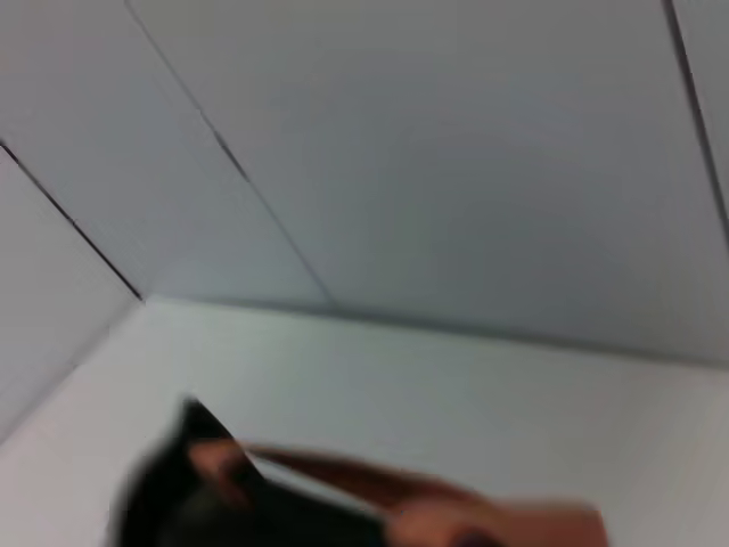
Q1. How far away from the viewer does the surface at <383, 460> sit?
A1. 56cm

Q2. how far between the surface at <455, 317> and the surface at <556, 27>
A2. 29cm

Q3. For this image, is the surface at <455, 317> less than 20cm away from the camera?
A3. no

